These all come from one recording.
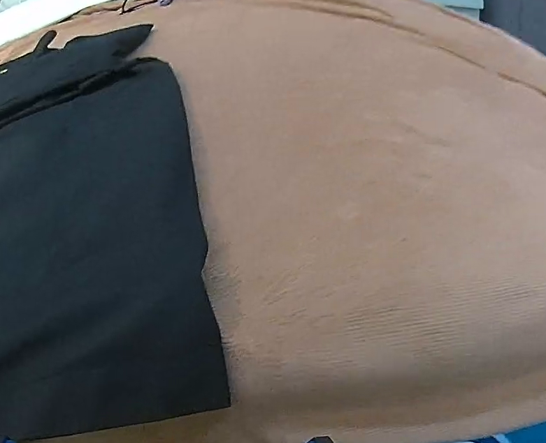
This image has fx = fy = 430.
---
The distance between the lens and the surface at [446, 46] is 0.352 meters.
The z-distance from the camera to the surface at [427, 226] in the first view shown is 0.189 meters.
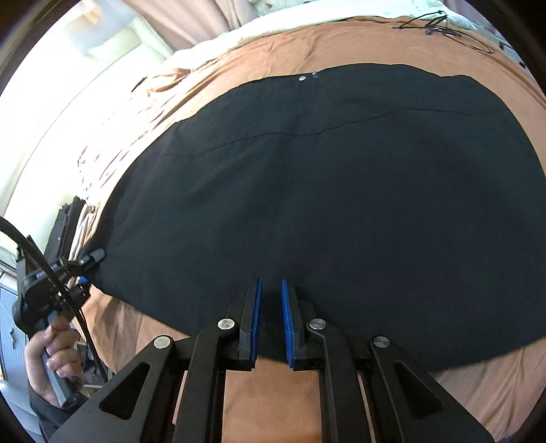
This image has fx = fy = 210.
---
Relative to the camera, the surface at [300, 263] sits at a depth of 0.129 meters.
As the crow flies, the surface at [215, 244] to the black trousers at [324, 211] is 0.084 meters.
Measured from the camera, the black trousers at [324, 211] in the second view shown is 0.135 meters away.
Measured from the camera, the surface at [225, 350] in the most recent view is 0.068 meters away.
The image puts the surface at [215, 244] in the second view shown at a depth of 0.159 meters.
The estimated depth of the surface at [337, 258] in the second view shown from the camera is 0.122 meters.
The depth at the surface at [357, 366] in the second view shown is 0.063 meters.
